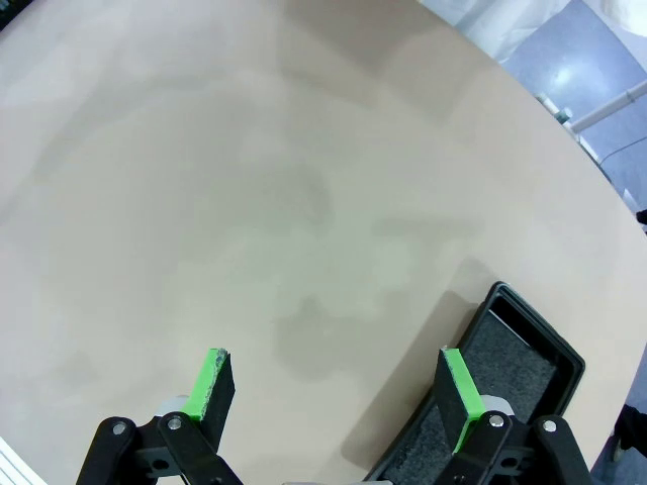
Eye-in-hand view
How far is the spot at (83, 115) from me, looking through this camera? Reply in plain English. From the viewpoint of this photo, the spot at (83, 115) is 0.248 m away.
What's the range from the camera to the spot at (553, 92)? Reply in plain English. Looking through the camera, the spot at (553, 92) is about 1.322 m away.
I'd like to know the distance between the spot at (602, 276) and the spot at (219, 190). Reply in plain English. The distance from the spot at (602, 276) to the spot at (219, 190) is 0.385 m.
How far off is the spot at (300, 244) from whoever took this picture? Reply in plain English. The spot at (300, 244) is at a depth of 0.263 m.
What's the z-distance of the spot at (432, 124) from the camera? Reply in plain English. Looking through the camera, the spot at (432, 124) is about 0.297 m away.
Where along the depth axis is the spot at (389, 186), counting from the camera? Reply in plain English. From the viewpoint of this photo, the spot at (389, 186) is 0.281 m away.
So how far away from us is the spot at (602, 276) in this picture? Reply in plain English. The distance between the lens and the spot at (602, 276) is 0.309 m.
